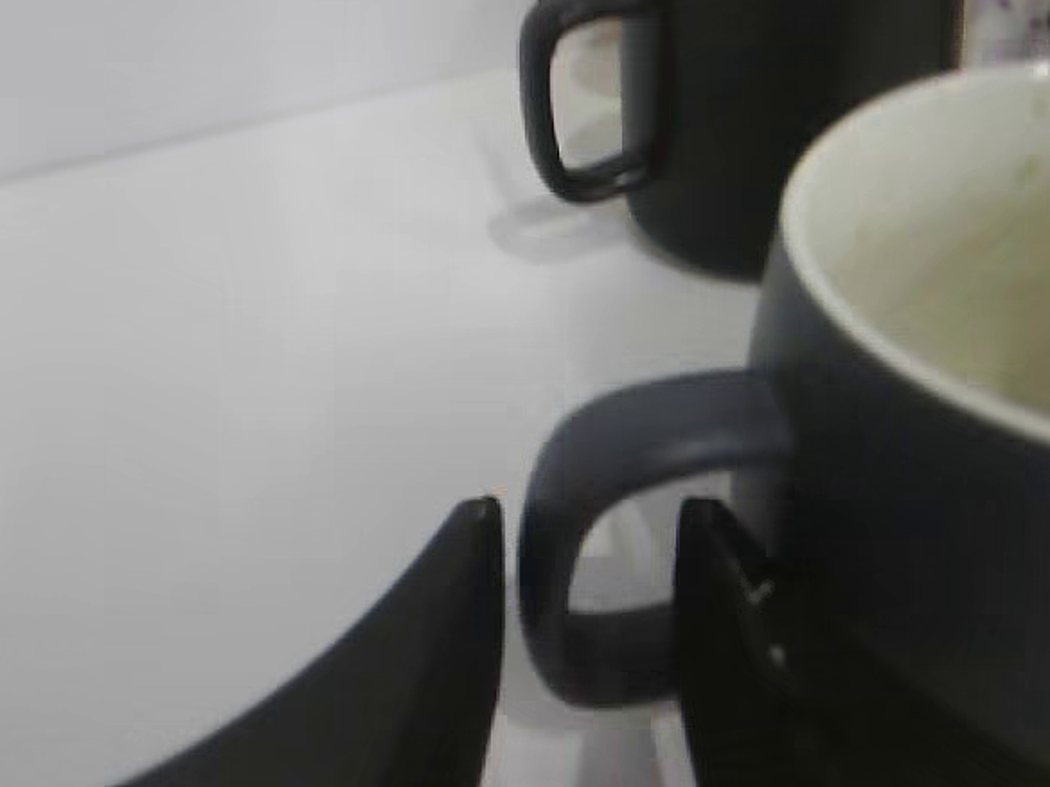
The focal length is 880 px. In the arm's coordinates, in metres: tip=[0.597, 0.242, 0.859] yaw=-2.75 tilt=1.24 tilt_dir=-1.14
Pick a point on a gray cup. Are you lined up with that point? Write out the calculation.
Gray cup: pixel (961, 446)
Spot straight below the gripper: (584, 586)
Gap right in the image ≈ 0.041 m
Gap up in the image ≈ -0.009 m (measured in the arm's xy plane; from this camera angle, the point appears above the landing spot)
Image right, in the arm's axes = (cos(yaw), sin(yaw)) = (cos(-2.75), sin(-2.75)) = (-0.924, -0.382)
Image up, in the arm's axes = (-sin(yaw), cos(yaw)) = (0.382, -0.924)
Move = gap right × image right + gap up × image up = 0.041 × (-0.924, -0.382) + (-0.009) × (0.382, -0.924) = (-0.041, -0.007) m
Goal = tip + move = (0.597, 0.242) + (-0.041, -0.007) = (0.556, 0.235) m
Distance to move = √((-0.041)² + (-0.007)²) = 0.042 m
Lined up (within 0.02 m)? 0.042 ≥ 0.02, so no
